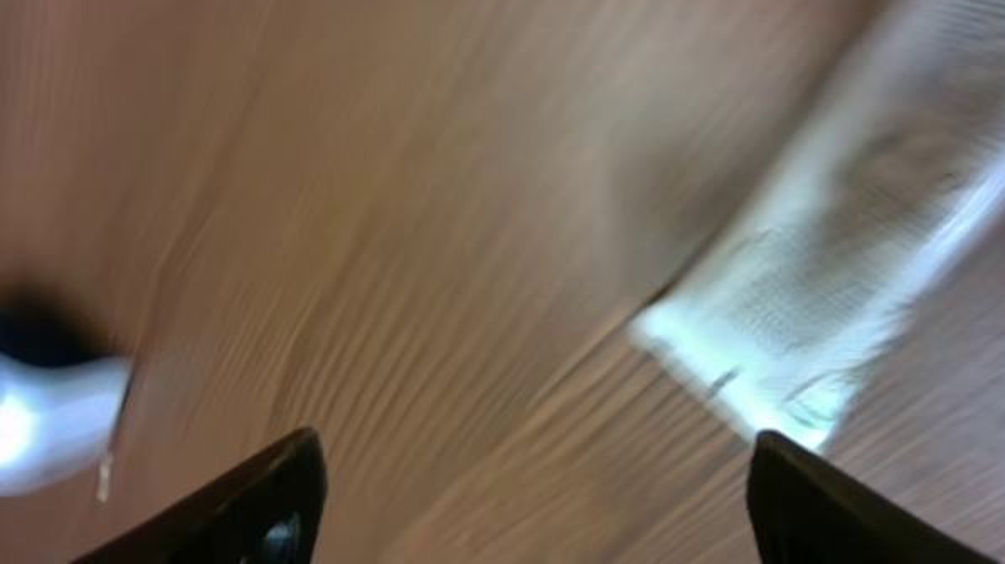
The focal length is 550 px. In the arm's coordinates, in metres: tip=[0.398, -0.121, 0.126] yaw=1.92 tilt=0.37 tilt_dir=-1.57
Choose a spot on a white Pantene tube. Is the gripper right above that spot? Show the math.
White Pantene tube: pixel (936, 127)
Spot straight below the gripper: (649, 255)
Gap right in the picture ≈ 0.084 m
Gap up in the picture ≈ 0.050 m
Picture right, in the arm's axes = (cos(yaw), sin(yaw)) = (cos(1.92), sin(1.92)) = (-0.342, 0.940)
Picture up, in the arm's axes = (-sin(yaw), cos(yaw)) = (-0.940, -0.342)
Move = gap right · picture right + gap up · picture up = 0.084 · (-0.342, 0.940) + 0.050 · (-0.940, -0.342) = (-0.076, 0.062) m
New position = tip + move = (0.398, -0.121) + (-0.076, 0.062) = (0.322, -0.059) m
Distance to move = √((-0.076)² + 0.062²) = 0.098 m
Lined up (within 0.02 m)? 0.098 ≥ 0.02, so no
